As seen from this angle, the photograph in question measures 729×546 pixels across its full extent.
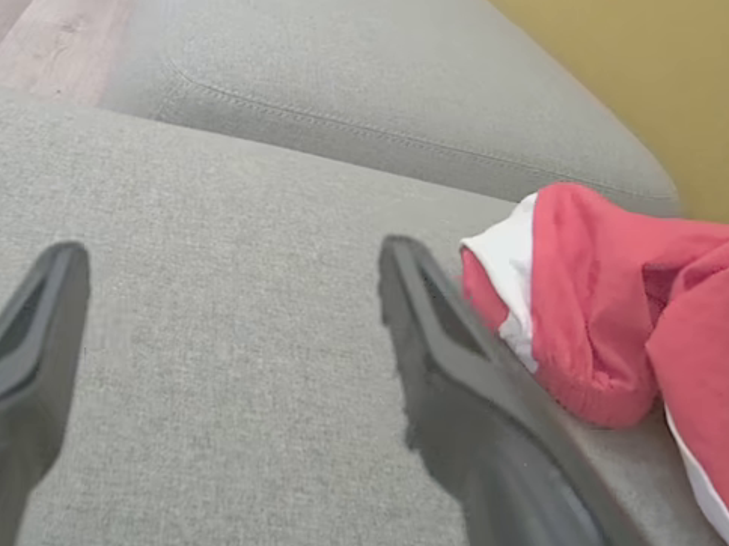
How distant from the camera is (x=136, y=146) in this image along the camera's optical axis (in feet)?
1.30

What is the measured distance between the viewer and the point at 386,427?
0.909 feet

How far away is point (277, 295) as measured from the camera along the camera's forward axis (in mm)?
317

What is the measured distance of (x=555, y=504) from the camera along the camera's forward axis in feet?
0.23

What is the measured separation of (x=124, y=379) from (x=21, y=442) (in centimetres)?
18.3

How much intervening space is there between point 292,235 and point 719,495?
0.20 m

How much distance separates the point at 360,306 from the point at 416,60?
1.524ft

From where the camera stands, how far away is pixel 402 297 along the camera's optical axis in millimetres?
97

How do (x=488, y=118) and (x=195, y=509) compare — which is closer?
(x=195, y=509)

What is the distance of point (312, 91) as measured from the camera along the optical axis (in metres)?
0.63

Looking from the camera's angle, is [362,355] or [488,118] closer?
[362,355]

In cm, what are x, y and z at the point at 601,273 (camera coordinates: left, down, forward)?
(-9.2, -0.1, 31.5)

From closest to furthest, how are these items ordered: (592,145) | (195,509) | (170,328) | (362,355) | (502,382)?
1. (502,382)
2. (195,509)
3. (170,328)
4. (362,355)
5. (592,145)

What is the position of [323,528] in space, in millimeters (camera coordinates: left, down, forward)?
(13, 78, 236)

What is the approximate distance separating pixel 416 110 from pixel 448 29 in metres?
0.24

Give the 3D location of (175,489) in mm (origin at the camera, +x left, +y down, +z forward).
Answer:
(57, 66, 224)

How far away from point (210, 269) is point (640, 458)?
0.19 meters

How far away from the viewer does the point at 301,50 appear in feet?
2.18

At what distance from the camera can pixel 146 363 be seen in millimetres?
258

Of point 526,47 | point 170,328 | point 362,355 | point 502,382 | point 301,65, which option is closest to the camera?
point 502,382

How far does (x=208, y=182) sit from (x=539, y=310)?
0.580 feet

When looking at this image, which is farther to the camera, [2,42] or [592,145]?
[2,42]

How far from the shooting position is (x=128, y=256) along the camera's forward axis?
0.30 m
